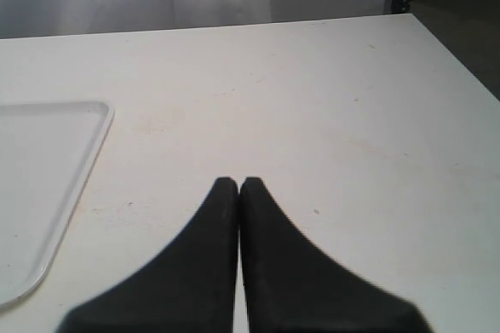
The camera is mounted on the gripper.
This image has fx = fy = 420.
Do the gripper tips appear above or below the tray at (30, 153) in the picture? below
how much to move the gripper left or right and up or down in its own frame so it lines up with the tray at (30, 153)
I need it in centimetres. 20.6 centimeters to the left; 11.5 centimeters down
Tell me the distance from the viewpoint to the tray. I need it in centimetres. 43.3 centimeters
